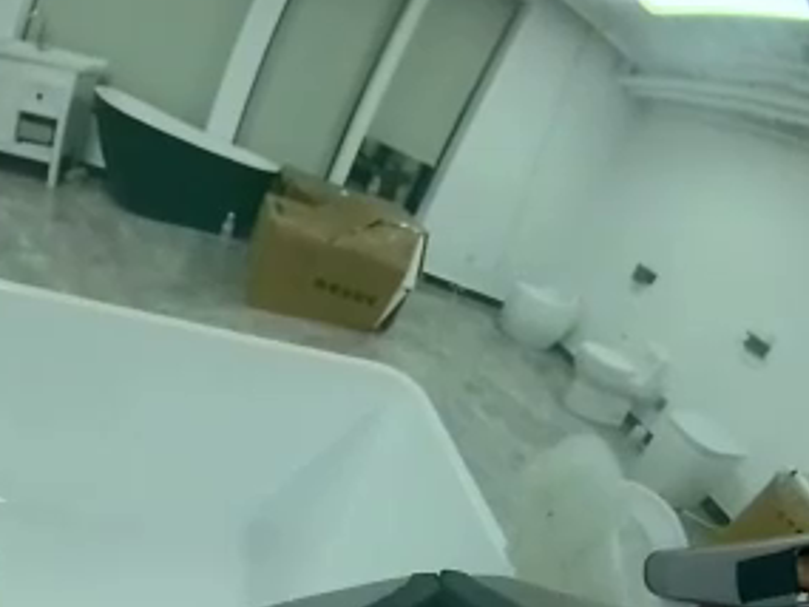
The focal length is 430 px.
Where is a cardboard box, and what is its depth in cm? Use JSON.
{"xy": [333, 253], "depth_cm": 205.4}
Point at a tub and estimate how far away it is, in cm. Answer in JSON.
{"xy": [55, 477], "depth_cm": 68.6}
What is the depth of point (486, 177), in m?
3.651
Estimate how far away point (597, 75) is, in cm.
344.5
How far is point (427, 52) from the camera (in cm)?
303.6
